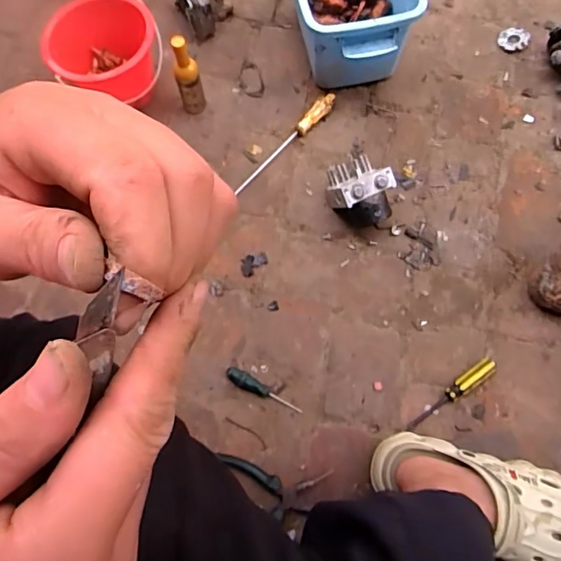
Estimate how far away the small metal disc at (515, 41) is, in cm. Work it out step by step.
Edge pixels: (496, 40), (530, 40)
Real size parallel to the image plane ≈ 6.2 cm
Apparent size = 530 - 496 = 34 px
Focal length ≈ 490 px
Distance = focal length * real size / apparent size = 490 * 6.2 / 34 = 89.4 cm
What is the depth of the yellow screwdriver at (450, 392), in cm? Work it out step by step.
Edge pixels: (405, 429), (496, 363)
Real size parallel to the image plane ≈ 16.1 cm
Apparent size = sqrt((496 - 405)^2 + (429 - 363)^2) = 112 px
Distance = focal length * real size / apparent size = 490 * 16.1 / 112 = 70.4 cm
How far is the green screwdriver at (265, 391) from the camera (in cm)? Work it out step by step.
Edge pixels: (227, 368), (299, 413)
Real size parallel to the image plane ≈ 12.6 cm
Apparent size = sqrt((299 - 227)^2 + (413 - 368)^2) = 85 px
Distance = focal length * real size / apparent size = 490 * 12.6 / 85 = 72.6 cm
